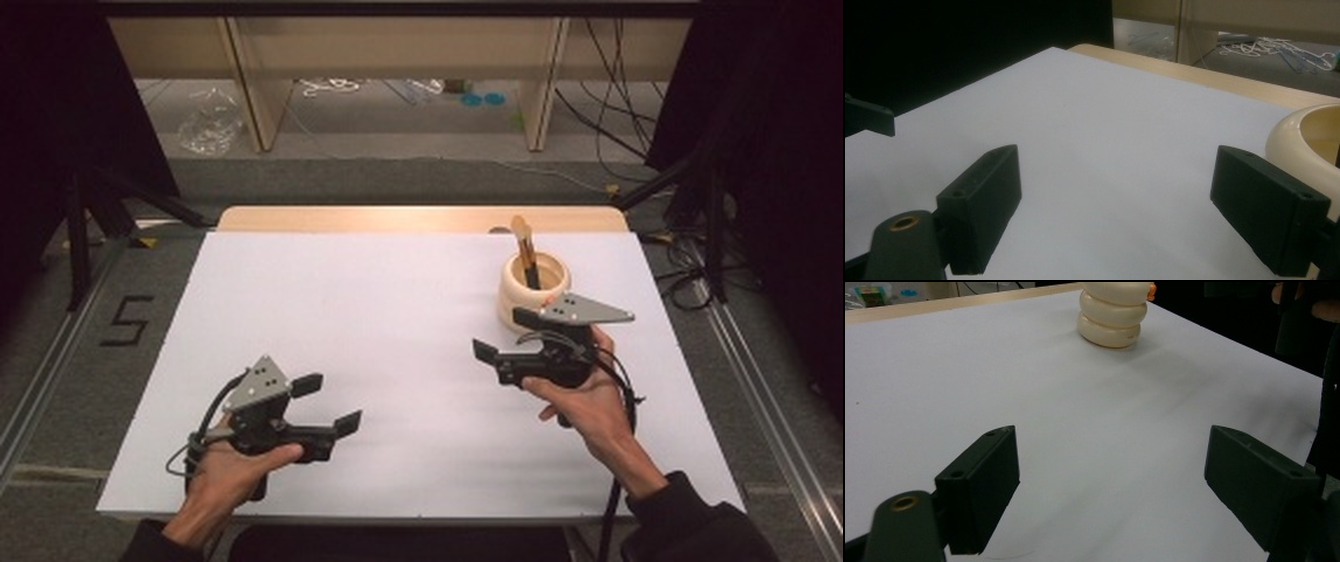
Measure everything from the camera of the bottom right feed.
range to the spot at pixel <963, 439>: 9.0 in.
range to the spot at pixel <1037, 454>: 9.1 in.
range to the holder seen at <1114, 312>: 13.7 in.
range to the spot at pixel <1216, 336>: 20.0 in.
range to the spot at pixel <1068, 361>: 13.6 in.
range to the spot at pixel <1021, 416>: 10.3 in.
